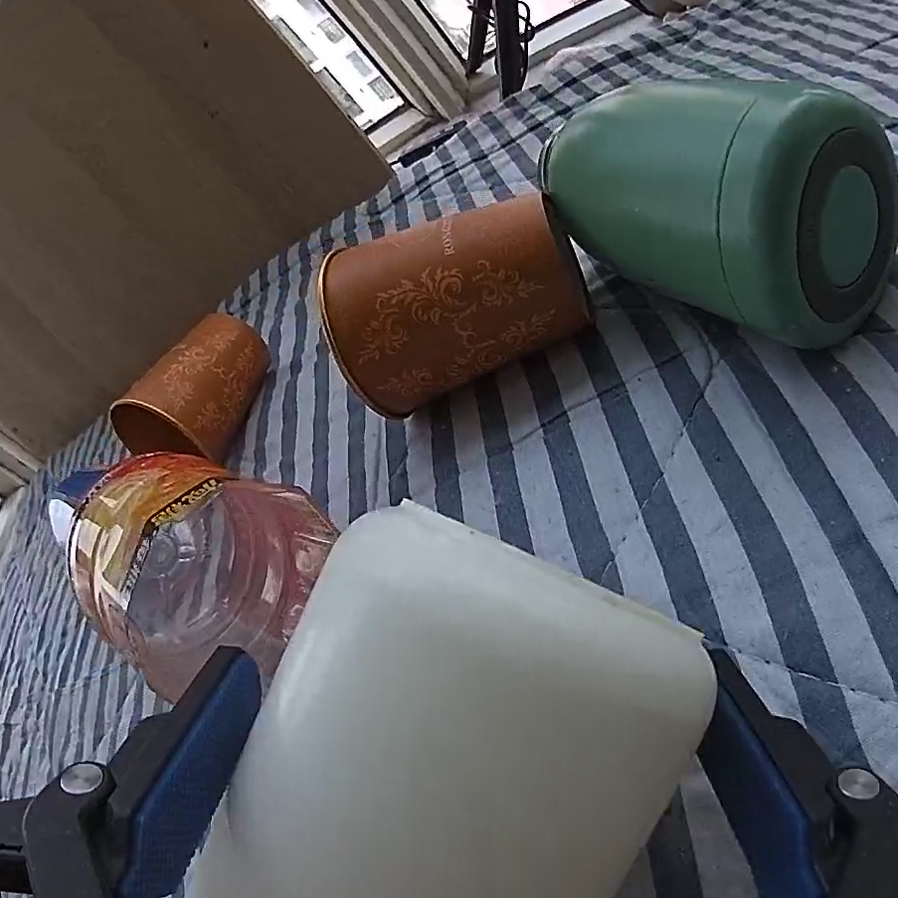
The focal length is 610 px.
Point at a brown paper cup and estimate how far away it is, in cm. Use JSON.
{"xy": [434, 306], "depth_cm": 20.0}
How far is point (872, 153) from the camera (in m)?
0.122
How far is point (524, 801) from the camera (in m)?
0.075
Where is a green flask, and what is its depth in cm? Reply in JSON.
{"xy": [743, 198], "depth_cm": 12.2}
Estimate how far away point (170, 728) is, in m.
0.078
